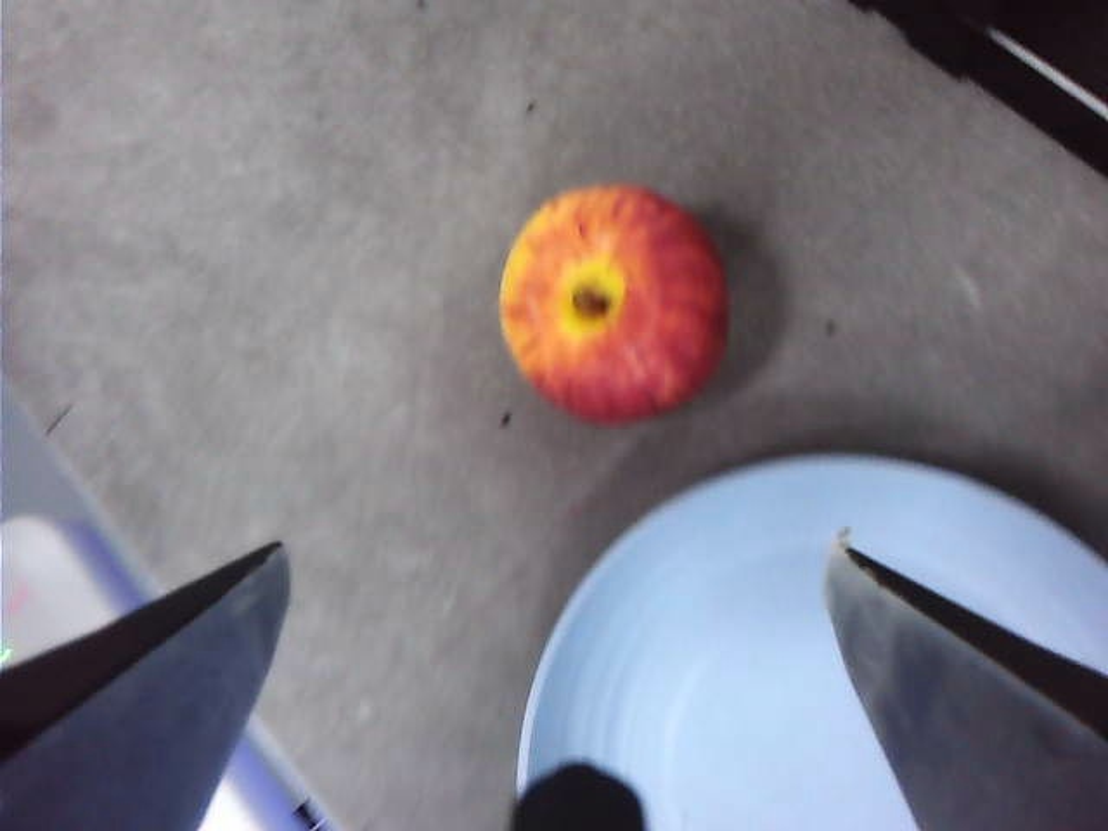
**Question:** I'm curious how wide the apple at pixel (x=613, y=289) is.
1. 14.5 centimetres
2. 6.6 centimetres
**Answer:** 2

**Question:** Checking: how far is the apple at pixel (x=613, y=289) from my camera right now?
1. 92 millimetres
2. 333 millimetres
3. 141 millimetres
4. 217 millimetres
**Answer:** 4

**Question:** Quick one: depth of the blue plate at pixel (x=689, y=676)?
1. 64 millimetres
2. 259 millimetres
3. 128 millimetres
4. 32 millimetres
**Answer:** 2

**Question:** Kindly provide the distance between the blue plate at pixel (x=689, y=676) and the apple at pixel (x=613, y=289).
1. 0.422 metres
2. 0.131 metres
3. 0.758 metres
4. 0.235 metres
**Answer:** 2

